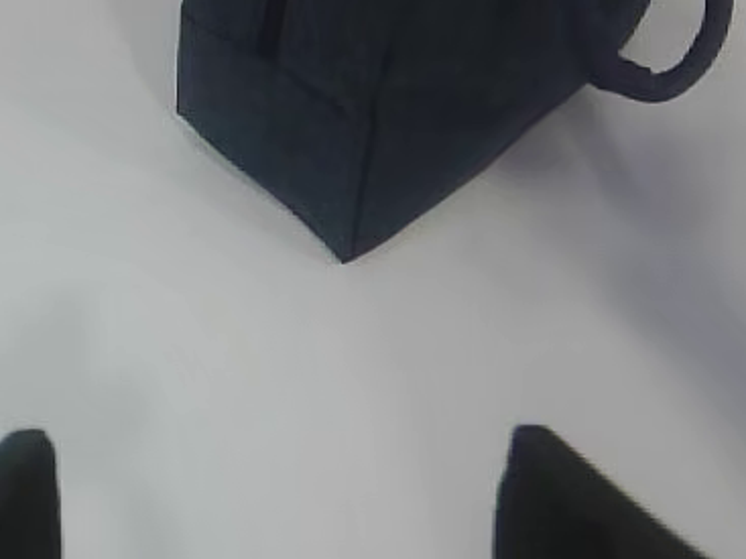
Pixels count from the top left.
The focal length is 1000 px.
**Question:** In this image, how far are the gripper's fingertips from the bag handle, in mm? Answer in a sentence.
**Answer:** The distance separating the bag handle from the fingertips is 280 millimeters.

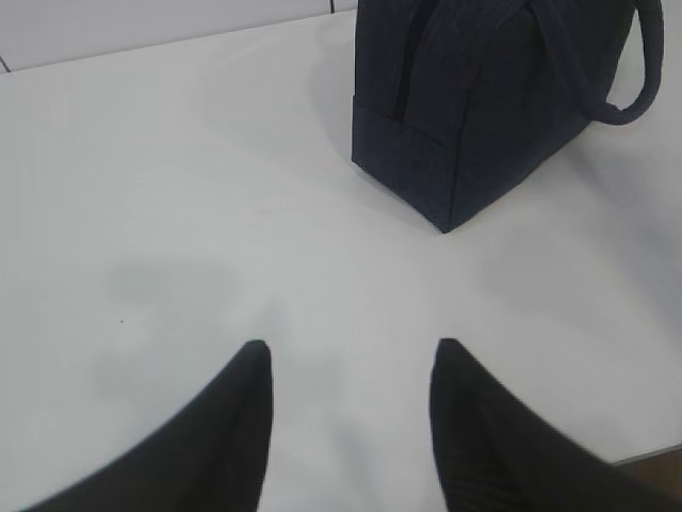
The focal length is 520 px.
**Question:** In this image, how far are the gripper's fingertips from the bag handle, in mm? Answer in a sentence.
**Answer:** The distance separating the bag handle from the fingertips is 277 millimeters.

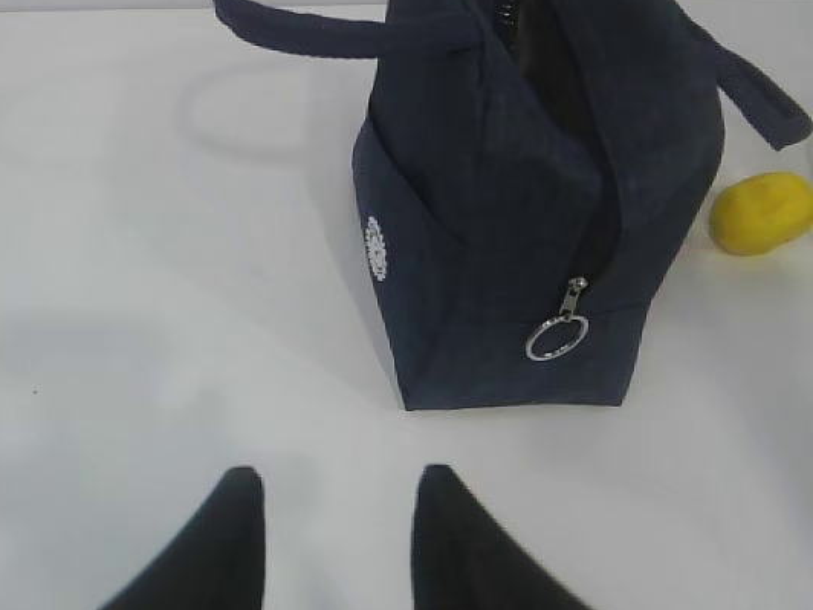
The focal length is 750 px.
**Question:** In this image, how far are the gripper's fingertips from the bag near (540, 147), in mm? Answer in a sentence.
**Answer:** The distance separating the bag near (540, 147) from the fingertips is 223 millimeters.

